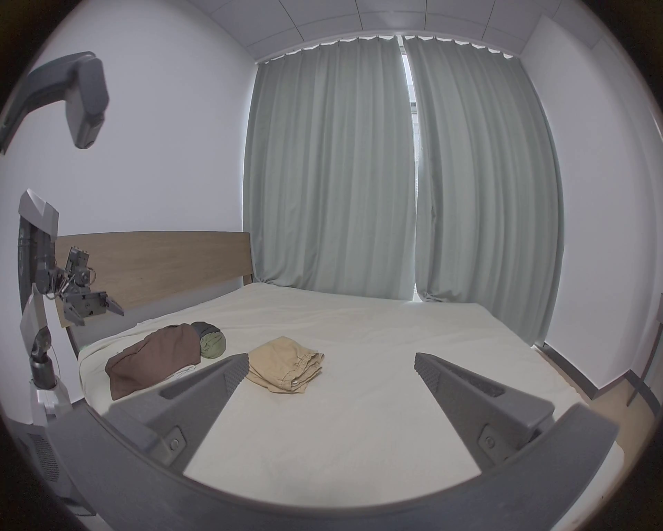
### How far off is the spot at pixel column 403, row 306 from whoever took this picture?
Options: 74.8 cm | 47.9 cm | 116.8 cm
116.8 cm

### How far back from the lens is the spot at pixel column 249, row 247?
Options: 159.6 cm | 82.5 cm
159.6 cm

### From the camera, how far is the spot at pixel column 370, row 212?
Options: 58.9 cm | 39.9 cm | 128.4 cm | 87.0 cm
128.4 cm

